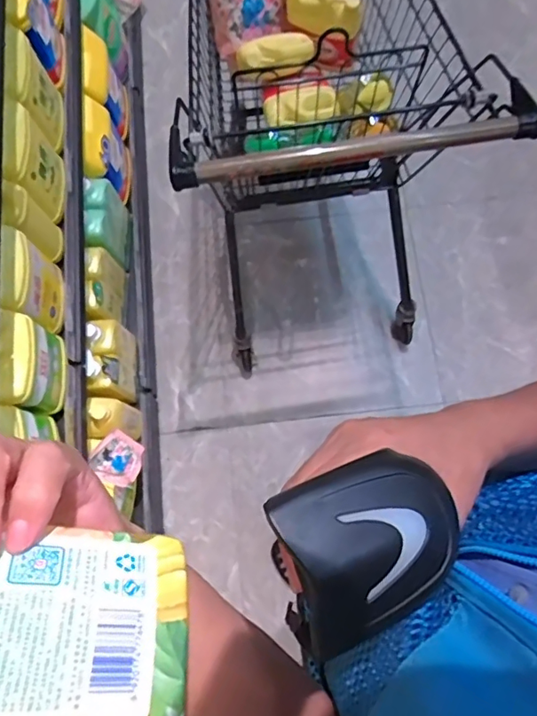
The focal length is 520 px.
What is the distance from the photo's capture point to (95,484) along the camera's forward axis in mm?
264

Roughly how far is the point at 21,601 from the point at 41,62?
1076 millimetres

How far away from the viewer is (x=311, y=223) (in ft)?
4.89

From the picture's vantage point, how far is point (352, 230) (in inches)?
58.02

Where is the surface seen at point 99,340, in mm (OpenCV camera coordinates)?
(-348, -36, 1090)

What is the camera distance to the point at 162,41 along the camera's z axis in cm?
163.8

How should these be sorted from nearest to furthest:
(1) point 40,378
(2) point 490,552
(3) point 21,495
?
(3) point 21,495 < (2) point 490,552 < (1) point 40,378

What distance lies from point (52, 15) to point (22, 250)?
557 millimetres

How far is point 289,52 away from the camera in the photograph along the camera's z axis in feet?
3.28

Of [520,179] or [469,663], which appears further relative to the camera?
[520,179]

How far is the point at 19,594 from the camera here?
0.664 ft

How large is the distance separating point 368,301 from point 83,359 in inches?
31.01

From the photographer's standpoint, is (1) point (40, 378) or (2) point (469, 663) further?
(1) point (40, 378)

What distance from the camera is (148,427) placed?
127.6 centimetres

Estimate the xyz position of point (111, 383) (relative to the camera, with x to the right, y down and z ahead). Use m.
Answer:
(-0.325, 0.054, 1.090)

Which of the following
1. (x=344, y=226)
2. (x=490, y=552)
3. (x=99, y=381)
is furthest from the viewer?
(x=344, y=226)

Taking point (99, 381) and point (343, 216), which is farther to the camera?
point (343, 216)

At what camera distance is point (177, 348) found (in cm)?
142.9

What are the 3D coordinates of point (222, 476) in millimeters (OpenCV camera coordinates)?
(-119, 311, 1364)

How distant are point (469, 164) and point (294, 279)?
0.56 meters

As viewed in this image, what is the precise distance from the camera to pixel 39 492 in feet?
0.71

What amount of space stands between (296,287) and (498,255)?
0.56m
